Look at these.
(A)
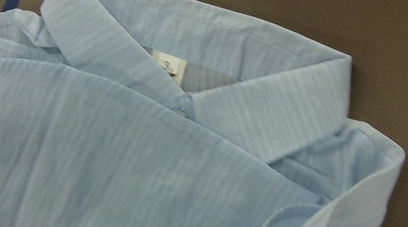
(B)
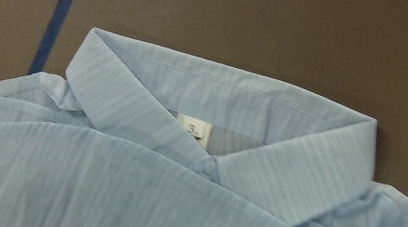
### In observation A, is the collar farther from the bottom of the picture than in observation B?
yes

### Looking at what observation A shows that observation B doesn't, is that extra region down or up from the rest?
down

